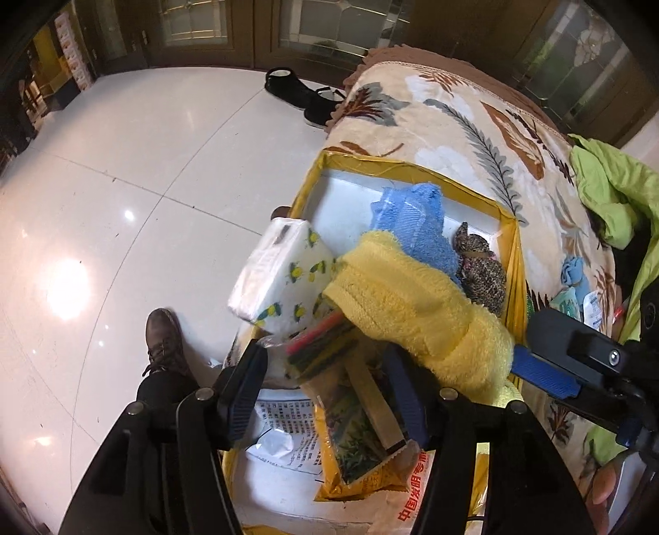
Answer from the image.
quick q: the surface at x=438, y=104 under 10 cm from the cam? no
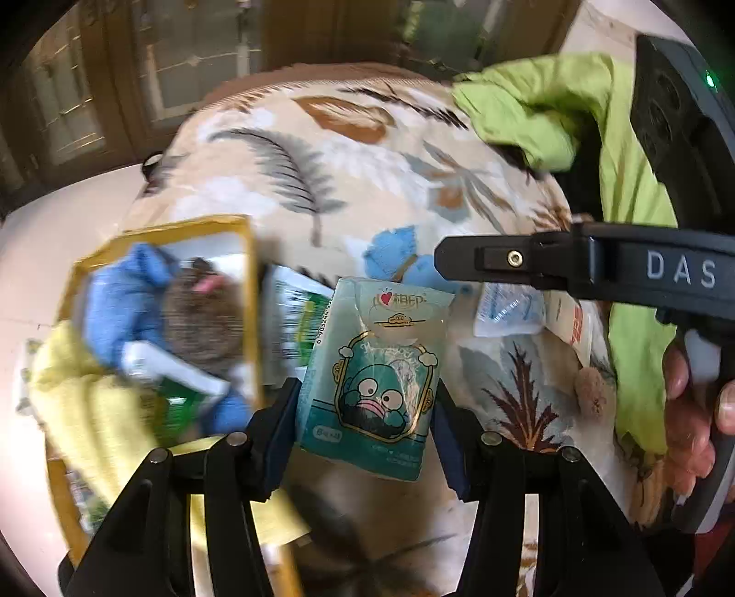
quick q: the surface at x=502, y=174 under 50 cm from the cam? yes
